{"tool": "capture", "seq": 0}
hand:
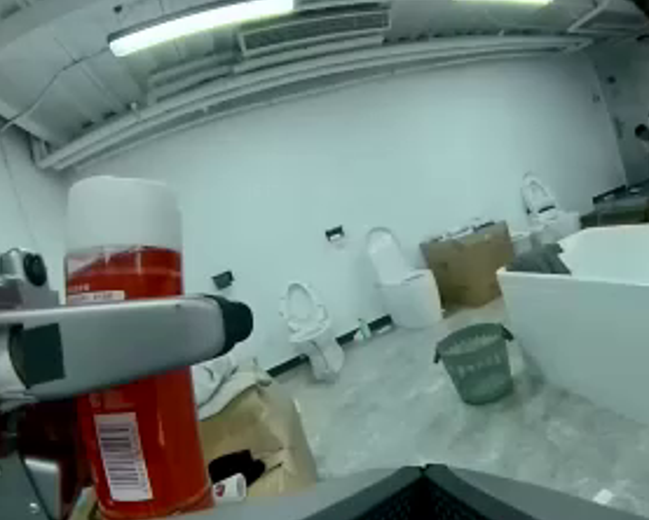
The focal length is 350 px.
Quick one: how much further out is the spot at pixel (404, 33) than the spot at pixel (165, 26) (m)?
1.37 meters

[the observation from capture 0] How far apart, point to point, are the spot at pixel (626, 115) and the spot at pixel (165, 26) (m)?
5.68 meters

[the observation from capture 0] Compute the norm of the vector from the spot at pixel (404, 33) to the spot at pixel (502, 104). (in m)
1.44 meters

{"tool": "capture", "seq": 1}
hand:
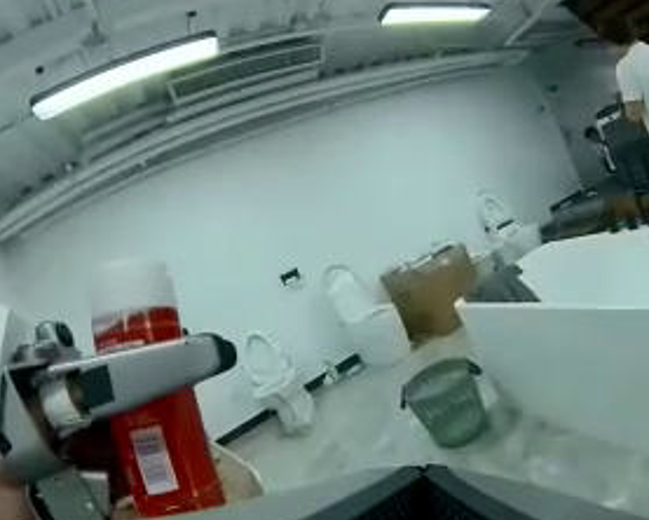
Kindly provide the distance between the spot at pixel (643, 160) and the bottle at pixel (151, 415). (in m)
4.10 meters

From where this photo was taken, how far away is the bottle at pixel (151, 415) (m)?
0.20 meters

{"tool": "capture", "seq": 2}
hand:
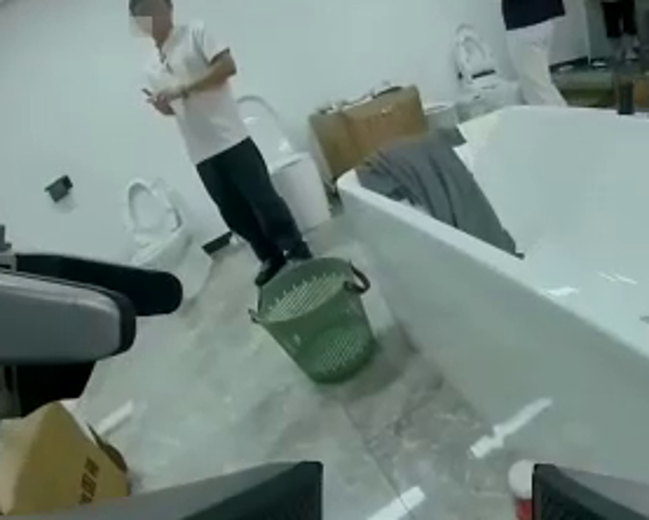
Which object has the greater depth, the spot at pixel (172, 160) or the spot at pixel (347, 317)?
the spot at pixel (172, 160)

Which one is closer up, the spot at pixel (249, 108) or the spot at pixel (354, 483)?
the spot at pixel (354, 483)

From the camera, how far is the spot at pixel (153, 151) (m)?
2.62 meters

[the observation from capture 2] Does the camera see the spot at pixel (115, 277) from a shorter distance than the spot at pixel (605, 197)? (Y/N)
Y

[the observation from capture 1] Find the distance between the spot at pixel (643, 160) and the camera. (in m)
2.55 meters

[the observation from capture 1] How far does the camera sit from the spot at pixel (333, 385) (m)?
3.07 meters

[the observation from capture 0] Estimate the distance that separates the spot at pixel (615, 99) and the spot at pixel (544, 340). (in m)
5.16 meters

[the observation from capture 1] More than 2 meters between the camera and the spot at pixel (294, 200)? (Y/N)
Y

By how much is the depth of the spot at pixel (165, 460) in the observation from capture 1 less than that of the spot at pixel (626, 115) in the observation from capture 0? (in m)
3.67 meters

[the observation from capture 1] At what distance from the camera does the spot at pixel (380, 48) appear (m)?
3.46 meters

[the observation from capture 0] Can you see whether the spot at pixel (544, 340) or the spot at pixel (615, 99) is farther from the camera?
the spot at pixel (615, 99)

